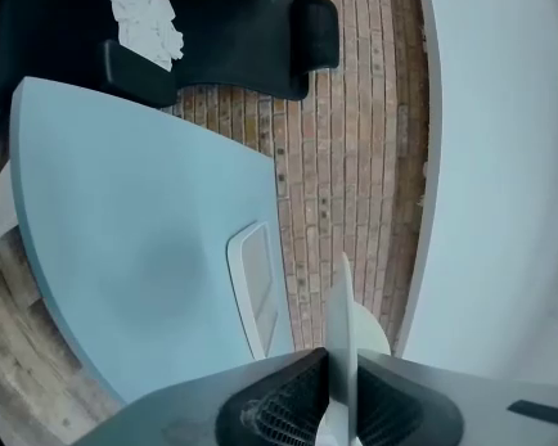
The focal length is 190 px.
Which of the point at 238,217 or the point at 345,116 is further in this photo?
the point at 345,116

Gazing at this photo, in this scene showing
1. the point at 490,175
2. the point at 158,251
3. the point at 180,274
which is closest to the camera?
the point at 158,251

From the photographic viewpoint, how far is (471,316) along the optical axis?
69.2 cm

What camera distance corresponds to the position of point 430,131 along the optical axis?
0.649m

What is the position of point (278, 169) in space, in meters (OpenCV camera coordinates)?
(-0.007, -0.232, 0.849)

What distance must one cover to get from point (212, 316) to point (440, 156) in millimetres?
900

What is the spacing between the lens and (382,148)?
75.3 cm

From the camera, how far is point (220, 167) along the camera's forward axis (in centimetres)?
36.5

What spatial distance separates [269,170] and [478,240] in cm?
101.3

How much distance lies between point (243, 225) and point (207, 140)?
0.686 ft

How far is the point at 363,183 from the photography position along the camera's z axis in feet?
2.630

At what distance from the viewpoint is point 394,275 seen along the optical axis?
86.7cm

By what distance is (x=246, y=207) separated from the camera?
497 millimetres

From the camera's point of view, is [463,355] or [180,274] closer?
[180,274]

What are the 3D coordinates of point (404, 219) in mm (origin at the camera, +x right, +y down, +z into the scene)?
(586, -34, 798)

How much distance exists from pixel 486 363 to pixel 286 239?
1918mm

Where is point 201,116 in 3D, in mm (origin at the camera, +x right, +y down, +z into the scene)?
(-362, -480, 854)

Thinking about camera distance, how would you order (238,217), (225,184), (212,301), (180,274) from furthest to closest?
1. (238,217)
2. (225,184)
3. (212,301)
4. (180,274)

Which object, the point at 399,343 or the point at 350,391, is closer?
the point at 350,391

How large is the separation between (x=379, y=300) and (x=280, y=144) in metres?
0.934

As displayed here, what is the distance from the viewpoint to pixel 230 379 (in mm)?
63

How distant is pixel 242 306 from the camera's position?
381 millimetres

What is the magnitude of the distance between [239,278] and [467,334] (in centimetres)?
140.9
